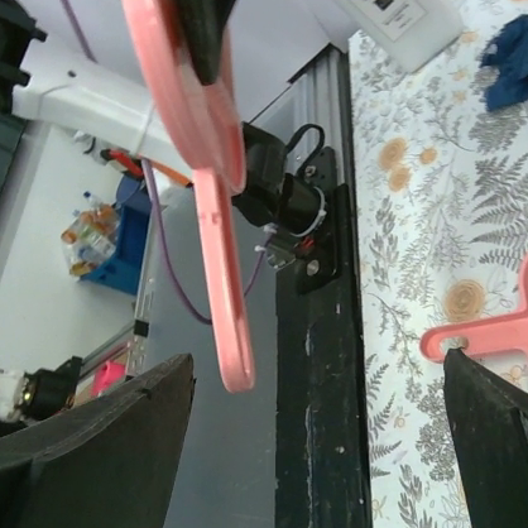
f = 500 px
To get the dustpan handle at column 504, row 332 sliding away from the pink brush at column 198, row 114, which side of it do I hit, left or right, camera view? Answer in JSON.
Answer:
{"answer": "left"}
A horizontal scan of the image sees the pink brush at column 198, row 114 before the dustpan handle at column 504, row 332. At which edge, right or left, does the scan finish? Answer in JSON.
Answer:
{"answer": "right"}
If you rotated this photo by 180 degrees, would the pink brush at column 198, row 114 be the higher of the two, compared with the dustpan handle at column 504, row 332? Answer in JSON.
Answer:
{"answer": "no"}
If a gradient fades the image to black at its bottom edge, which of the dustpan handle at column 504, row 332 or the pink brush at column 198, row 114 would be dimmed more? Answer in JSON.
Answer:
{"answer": "the dustpan handle"}
